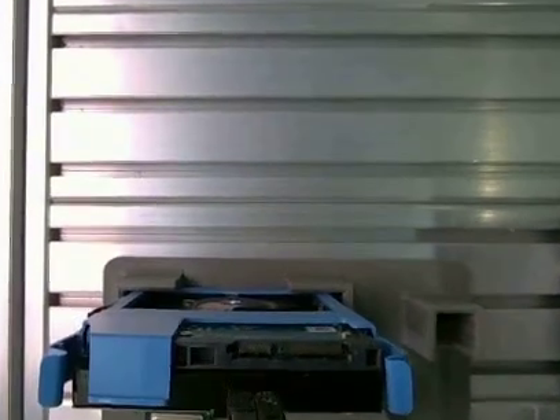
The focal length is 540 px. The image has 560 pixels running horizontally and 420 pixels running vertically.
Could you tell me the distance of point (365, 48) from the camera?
335 mm

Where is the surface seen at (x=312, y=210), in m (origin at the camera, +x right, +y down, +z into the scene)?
(0.019, 0.000, 0.332)

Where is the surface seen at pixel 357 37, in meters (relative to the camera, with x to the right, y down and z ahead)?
(0.047, -0.105, 0.334)

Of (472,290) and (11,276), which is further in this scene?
(472,290)

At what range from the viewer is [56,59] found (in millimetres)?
320

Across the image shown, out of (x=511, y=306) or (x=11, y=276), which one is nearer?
(x=11, y=276)

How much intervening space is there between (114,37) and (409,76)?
182mm

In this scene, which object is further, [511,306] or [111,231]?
[511,306]

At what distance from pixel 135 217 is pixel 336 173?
125mm

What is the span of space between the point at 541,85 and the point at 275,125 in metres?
0.164

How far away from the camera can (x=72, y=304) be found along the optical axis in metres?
0.321

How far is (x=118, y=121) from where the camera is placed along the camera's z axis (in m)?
0.323

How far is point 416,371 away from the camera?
332 millimetres

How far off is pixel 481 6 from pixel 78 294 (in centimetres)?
30.2

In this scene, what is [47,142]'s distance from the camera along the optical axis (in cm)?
32.0

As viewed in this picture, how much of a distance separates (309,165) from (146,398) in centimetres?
19.5

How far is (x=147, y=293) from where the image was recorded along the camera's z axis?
279 mm

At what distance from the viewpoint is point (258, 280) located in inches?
12.67

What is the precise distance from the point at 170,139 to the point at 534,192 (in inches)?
8.76

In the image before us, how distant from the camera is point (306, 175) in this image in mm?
332

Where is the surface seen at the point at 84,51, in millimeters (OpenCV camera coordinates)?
(-120, -98, 321)
